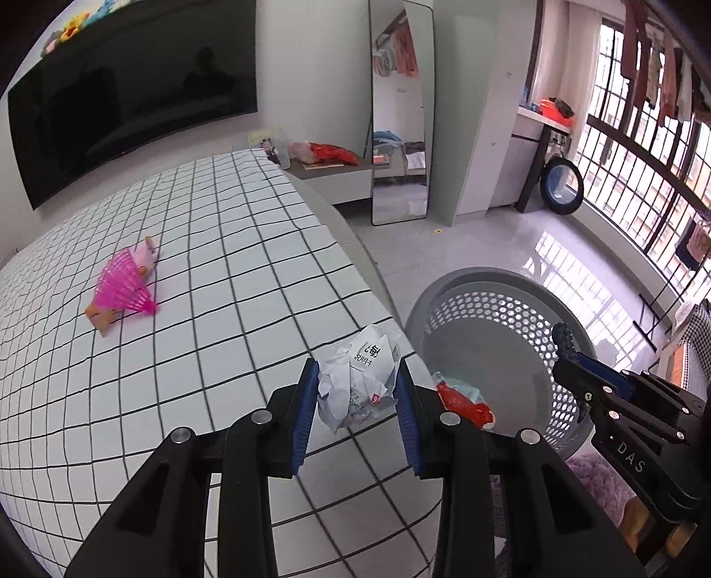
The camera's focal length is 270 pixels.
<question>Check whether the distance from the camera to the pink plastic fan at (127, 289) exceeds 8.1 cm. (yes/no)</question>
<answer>yes</answer>
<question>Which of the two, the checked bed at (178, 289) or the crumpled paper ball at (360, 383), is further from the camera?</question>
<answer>checked bed</answer>
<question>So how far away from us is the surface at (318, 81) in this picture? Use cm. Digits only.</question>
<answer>107.9</answer>
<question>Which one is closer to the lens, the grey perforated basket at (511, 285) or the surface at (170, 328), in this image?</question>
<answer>surface at (170, 328)</answer>
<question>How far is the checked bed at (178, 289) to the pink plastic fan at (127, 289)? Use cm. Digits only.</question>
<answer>6.2</answer>
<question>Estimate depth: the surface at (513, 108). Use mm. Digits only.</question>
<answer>1151</answer>
